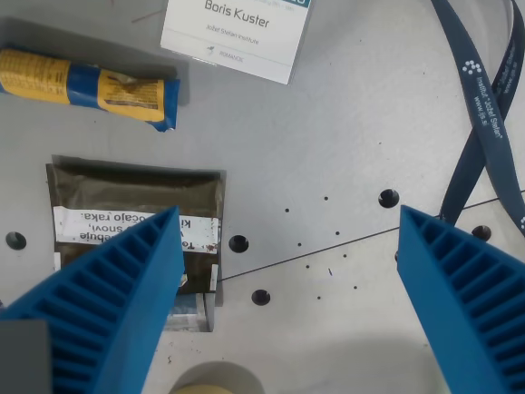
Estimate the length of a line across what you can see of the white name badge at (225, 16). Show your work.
Physical span ≈ 10.2 cm
Opposite edges: (168, 1), (301, 37)
Span in pixels = √((301 - 168)² + (37 - 1)²) = 138 px
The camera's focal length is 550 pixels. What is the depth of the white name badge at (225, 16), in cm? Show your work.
Depth = focal length × physical span / span in pixels = 550 × 10.2 / 138 = 40.7 cm
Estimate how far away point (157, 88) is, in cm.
41.4
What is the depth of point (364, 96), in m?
0.443
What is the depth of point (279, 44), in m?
0.425
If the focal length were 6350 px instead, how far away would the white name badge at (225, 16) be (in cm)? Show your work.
Depth = focal length × physical span / span in pixels = 6350 × 10.2 / 138 = 469.3 cm
